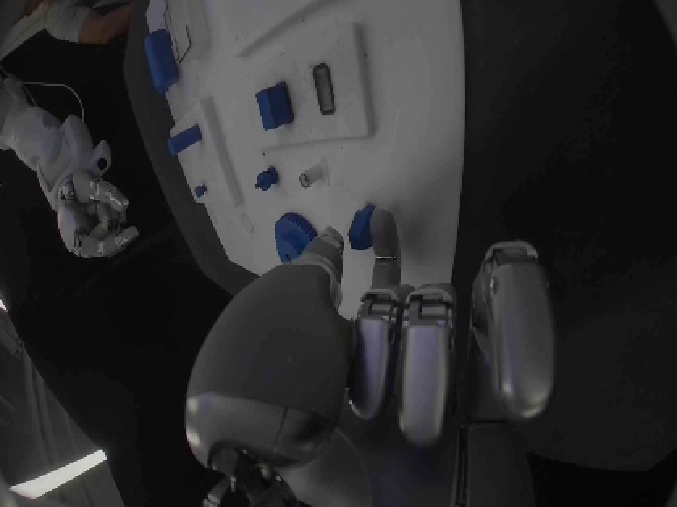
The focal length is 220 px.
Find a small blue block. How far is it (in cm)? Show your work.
Pixel: (275, 105)
Edge pixels: (270, 87), (279, 124)
Span in the image = √((279 − 270)² + (124 − 87)²) = 38 px
Actual span ≈ 2.1 cm
Distance = focal length × actual span / span in the image = 220 × 2.1 / 38 = 12.2 cm
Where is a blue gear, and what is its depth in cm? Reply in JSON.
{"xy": [293, 231], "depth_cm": 20.6}
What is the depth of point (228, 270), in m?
0.471
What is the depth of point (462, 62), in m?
0.077
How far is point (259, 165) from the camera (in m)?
0.204
